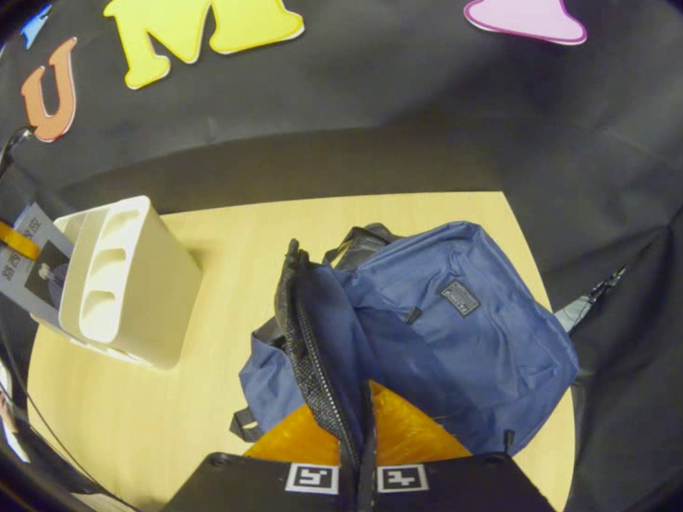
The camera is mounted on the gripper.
<question>schoolbag visible?</question>
<answer>Yes</answer>
<question>What's the camera depth reading for the spot at pixel (563, 156)?</question>
<answer>38.5cm</answer>
<question>How far back from the lens is the spot at pixel (560, 273)?</question>
<answer>55.0cm</answer>
